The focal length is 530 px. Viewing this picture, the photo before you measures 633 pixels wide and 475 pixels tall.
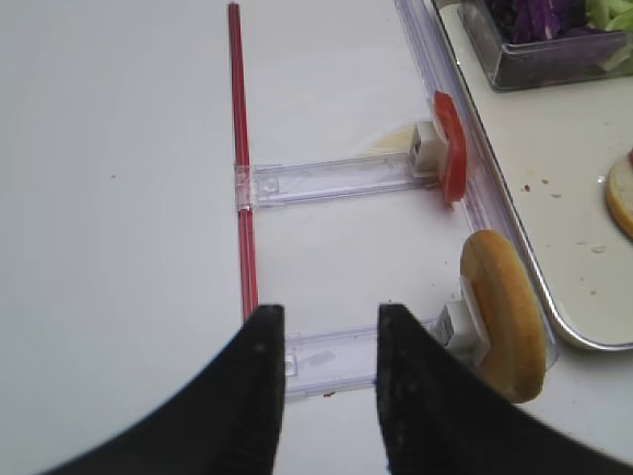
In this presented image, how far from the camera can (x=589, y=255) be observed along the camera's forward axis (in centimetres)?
34.4

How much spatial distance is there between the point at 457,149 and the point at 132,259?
223mm

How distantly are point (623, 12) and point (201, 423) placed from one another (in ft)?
1.473

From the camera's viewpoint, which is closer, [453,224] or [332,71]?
[453,224]

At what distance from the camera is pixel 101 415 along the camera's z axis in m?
0.309

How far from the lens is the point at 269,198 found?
38.2cm

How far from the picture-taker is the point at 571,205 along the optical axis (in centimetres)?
36.4

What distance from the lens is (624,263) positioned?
34.0 centimetres

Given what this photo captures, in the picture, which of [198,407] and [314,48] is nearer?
[198,407]

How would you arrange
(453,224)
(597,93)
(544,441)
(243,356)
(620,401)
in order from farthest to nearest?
(597,93) > (453,224) > (620,401) > (243,356) > (544,441)

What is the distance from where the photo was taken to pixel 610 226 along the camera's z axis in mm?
355

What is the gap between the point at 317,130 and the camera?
1.364ft

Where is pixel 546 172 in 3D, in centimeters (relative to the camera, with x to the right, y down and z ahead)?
(16.3, -4.6, 37.8)

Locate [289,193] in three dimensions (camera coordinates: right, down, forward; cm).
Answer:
(-2.0, -3.2, 38.5)

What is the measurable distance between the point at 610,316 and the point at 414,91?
22.4 cm

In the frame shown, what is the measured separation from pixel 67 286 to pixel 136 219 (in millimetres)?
61

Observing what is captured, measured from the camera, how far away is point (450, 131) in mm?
340

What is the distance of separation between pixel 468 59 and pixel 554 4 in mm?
74

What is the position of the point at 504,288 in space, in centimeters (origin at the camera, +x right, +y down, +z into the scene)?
(8.4, 2.3, 23.9)

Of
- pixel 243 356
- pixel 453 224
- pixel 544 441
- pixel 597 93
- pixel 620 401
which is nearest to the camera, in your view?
pixel 544 441

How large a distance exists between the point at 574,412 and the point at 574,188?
0.503ft

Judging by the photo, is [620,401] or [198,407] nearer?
[198,407]

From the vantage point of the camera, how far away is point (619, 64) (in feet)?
1.339
